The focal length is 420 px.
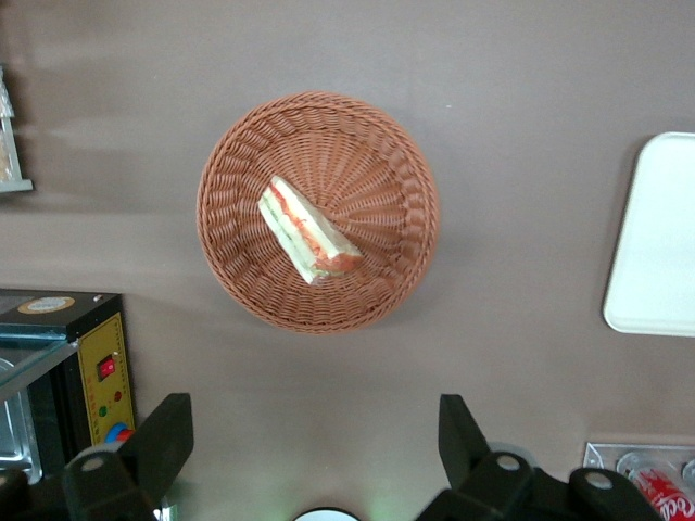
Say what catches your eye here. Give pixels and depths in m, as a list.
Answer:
- round reddish-brown wicker basket (380, 163): 0.530 m
- sandwich (307, 230): 0.469 m
- cream tray (662, 239): 0.553 m

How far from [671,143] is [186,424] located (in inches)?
24.66

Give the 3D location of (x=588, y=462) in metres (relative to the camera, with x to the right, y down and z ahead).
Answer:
(0.367, 0.305, 0.647)

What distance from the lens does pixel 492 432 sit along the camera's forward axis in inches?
25.11

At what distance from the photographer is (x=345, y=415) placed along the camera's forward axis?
2.092ft

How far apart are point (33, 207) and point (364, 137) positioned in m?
0.46

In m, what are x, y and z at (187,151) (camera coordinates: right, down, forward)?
(-0.211, -0.149, 0.543)

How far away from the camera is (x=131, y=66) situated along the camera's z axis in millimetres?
518

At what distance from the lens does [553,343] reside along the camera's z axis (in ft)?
1.96

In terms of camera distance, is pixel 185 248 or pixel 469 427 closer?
pixel 469 427

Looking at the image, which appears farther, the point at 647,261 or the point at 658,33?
the point at 647,261

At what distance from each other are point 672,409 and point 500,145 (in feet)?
1.55

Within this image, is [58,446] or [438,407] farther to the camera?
[438,407]

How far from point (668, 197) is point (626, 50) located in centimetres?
19.1

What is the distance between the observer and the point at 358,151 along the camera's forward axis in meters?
0.53

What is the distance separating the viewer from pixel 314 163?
1.735 ft

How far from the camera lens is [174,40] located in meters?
0.51

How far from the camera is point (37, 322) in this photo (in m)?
0.49
